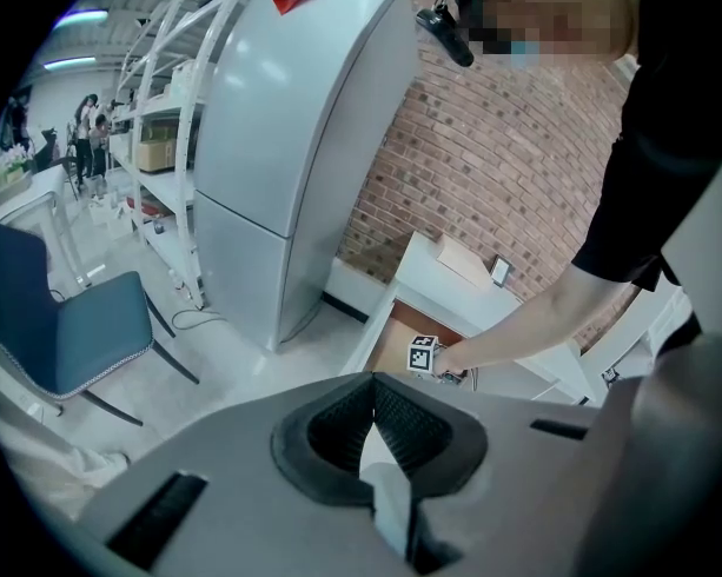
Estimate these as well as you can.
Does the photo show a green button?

No.

